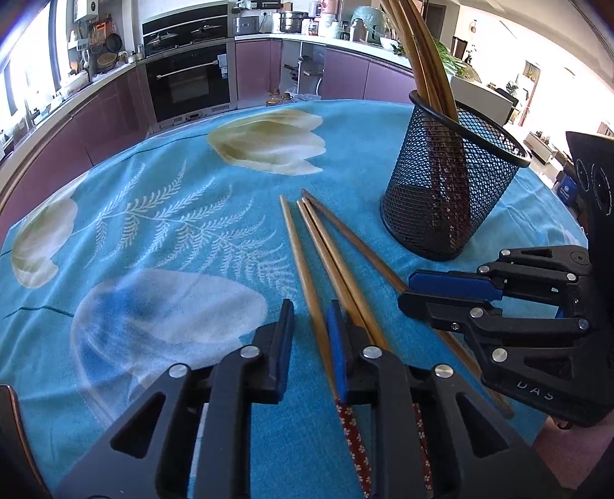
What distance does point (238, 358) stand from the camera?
72 millimetres

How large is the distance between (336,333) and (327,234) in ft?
0.267

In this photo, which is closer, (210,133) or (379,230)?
(379,230)

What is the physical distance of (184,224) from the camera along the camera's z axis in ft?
0.519

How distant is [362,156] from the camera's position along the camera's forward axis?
0.229 m

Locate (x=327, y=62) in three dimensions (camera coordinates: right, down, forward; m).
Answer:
(0.101, -1.055, 1.041)

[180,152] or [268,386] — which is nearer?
[268,386]

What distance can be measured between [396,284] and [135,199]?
0.721ft

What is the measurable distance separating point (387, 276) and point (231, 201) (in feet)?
0.420

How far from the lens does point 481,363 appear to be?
0.071 meters

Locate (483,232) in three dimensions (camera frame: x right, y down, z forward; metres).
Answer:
(0.166, -0.015, 0.181)

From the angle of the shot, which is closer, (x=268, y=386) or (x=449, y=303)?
(x=268, y=386)

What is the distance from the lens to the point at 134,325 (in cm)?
11.0

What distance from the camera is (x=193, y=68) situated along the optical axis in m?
1.465

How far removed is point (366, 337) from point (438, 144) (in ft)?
0.352

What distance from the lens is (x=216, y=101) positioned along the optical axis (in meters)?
1.845

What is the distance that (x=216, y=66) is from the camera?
5.066 ft

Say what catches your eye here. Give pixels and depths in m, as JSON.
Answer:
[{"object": "built-in oven", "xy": [188, 82], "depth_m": 1.555}]
